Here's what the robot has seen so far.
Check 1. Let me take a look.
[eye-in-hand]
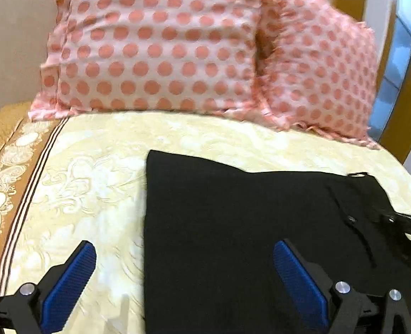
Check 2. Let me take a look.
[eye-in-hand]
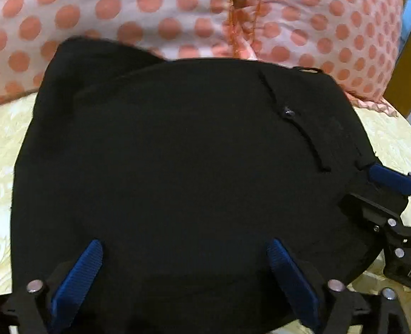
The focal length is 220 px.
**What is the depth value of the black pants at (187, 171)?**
13.5 centimeters

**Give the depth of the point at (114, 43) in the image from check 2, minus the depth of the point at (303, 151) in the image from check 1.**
-21.1 centimeters

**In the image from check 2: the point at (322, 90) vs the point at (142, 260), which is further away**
the point at (322, 90)

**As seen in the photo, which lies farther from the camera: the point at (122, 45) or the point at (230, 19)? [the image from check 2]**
the point at (230, 19)

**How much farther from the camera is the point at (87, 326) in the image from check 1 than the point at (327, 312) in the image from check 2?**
4.9 centimeters

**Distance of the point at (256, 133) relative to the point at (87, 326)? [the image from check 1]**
38.7 centimeters

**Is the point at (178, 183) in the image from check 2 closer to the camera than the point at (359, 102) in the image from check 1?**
yes

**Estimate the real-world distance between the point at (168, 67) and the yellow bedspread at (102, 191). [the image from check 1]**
25.9 centimeters

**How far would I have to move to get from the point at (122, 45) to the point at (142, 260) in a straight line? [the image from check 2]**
19.4 centimeters

